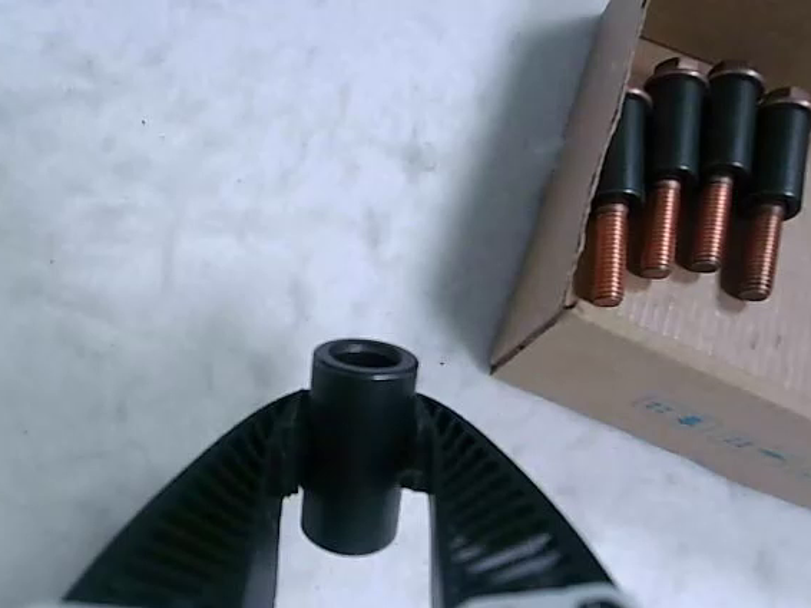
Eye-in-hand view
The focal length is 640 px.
Please, the length of the black sleeve near x=358, y=473 in m? Answer: That's around 0.042 m.
How much jaw opening does the black sleeve near x=358, y=473 require in m? Answer: Close to 0.021 m.
How far is the black sleeve near x=358, y=473 from me, looking through this camera in m? Answer: That's 0.120 m.
